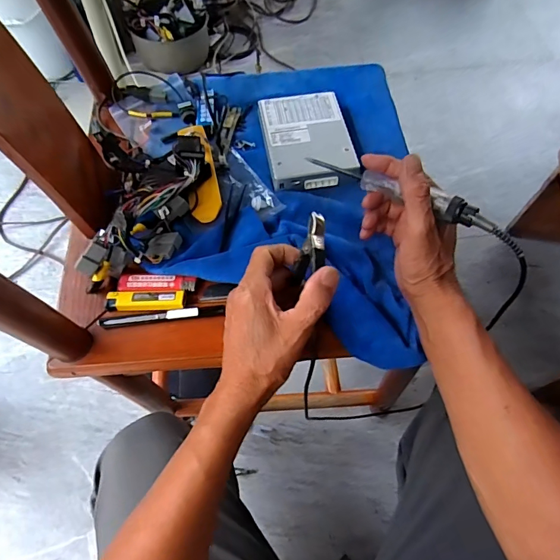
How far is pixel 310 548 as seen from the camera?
2.312 ft

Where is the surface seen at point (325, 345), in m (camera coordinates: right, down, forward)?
(0.046, 0.066, 0.427)

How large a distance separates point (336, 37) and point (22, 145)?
3.836ft

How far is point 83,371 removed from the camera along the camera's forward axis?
416 millimetres

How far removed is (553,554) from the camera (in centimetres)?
29.5

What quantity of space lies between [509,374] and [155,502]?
11.57 inches

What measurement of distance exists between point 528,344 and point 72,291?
2.835 feet

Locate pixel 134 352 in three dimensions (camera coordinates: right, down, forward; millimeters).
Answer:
(-146, 73, 424)

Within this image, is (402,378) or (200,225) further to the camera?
(402,378)

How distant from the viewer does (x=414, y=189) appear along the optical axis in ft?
1.204

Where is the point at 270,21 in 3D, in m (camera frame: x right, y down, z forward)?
(-0.031, -0.810, 1.320)

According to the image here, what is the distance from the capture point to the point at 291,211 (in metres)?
0.494

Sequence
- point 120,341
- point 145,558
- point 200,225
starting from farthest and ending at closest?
point 200,225 > point 120,341 > point 145,558

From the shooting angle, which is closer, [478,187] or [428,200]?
[428,200]

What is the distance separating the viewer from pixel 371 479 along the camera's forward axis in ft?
2.424

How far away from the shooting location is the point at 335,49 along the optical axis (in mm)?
1256

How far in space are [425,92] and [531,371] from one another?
2.888 ft

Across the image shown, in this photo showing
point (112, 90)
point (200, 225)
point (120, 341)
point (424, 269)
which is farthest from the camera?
point (112, 90)

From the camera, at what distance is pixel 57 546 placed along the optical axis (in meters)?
0.685

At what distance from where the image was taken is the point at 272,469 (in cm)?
75.2

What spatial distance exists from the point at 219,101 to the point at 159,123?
0.284 feet

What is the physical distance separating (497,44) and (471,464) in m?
1.341

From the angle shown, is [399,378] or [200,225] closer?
[200,225]
